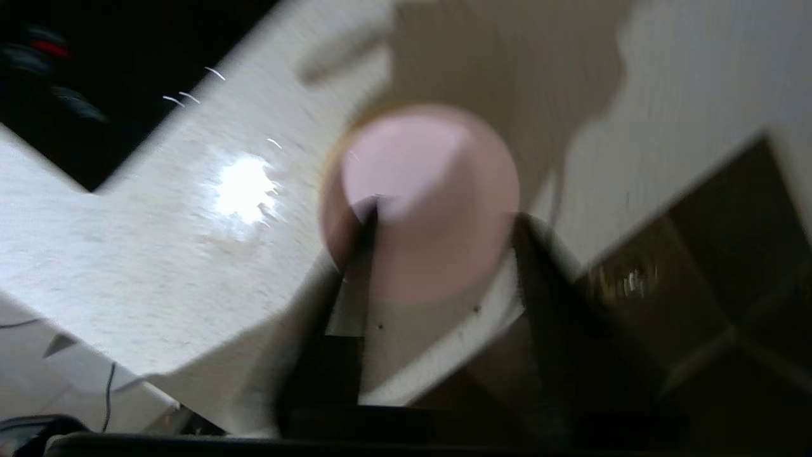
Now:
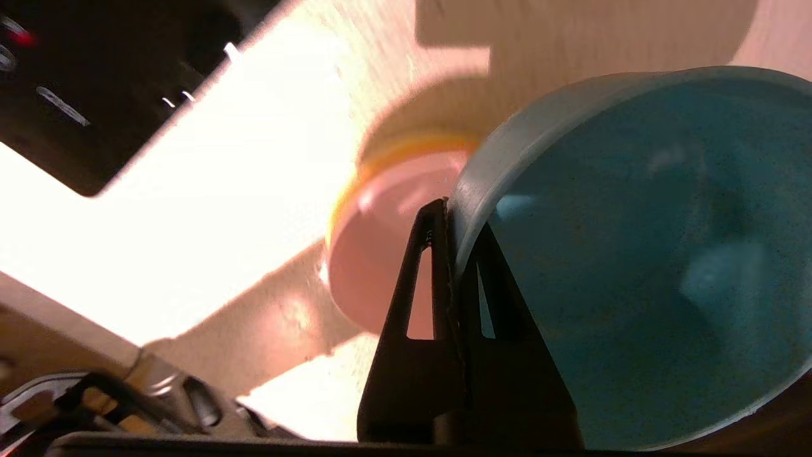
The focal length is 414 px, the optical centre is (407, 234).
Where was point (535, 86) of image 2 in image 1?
[477, 65]
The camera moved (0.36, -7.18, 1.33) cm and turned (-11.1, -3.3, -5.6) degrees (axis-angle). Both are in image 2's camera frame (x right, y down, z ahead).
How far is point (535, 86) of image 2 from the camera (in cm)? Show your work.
Same point in image 1: (477, 65)
Lens distortion: small
With the camera's turn undone = (477, 65) rotated by (11.1, 3.3, 5.6) degrees = (533, -31)
Disparity in y = -31 − 86 = -117 px
Pixels from centre = -31 − 234 = -265 px
Depth = (focal length × move down − pixels from centre × move ahead) / disparity = (414 × (-7.18) − (-265) × 1.33) / (-117) = (-2972.52 − (-352.45)) / (-117) = -2620.07 / (-117) = 22.4 cm
